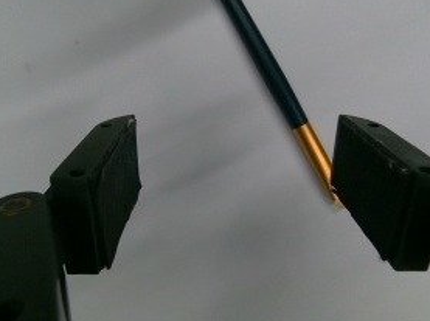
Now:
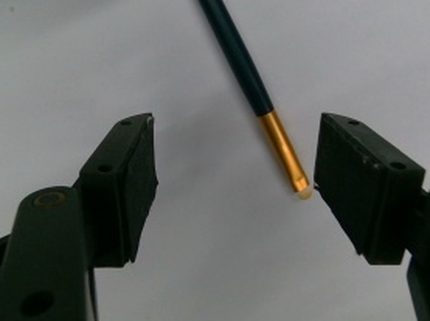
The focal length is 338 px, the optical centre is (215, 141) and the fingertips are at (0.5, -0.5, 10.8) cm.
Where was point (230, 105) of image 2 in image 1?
[261, 113]
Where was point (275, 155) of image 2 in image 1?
[312, 167]
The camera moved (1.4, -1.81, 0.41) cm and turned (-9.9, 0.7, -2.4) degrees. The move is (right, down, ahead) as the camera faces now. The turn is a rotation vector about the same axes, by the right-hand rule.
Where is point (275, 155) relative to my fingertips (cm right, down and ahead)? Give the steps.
In image 1: (312, 167)
Lens distortion: small
With the camera's turn undone = (312, 167) rotated by (9.9, -0.7, 2.4) degrees = (308, 112)
Disparity in y = 112 - 155 = -43 px
Pixels from centre = 112 - 141 = -29 px
Depth = (focal length * move down - pixels from centre * move ahead) / disparity = (338 * (-1.81) - (-29) * 0.41) / (-43) = (-611.78 - (-11.89)) / (-43) = -599.89 / (-43) = 14.0 cm
Right of the camera = (x - centre x) * depth / focal length = (275 - 215) * 14.0 / 338 = 2.5 cm
Down from the camera = (y - centre y) * depth / focal length = (155 - 141) * 14.0 / 338 = 0.6 cm
Offset = (right, down, depth) - fingertips = (2.5, 0.6, 14.0) - (0.5, -0.5, 10.8) = (2.0, 1.1, 3.2) cm
Between the fingers? no
